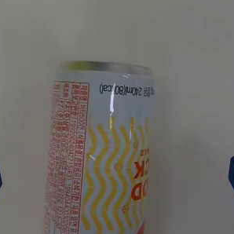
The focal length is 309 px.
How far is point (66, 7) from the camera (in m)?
0.192
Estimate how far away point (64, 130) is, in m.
0.143
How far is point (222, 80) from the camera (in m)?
0.181
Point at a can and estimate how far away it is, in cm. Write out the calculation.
Position in the image: (99, 197)
Endpoints: (45, 194), (144, 201)
Size in the image = √((144 - 45)² + (201 - 194)²) = 99 px
Physical size ≈ 4.8 cm
Distance = focal length · physical size / size in the image = 309 · 4.8 / 99 = 15.0 cm
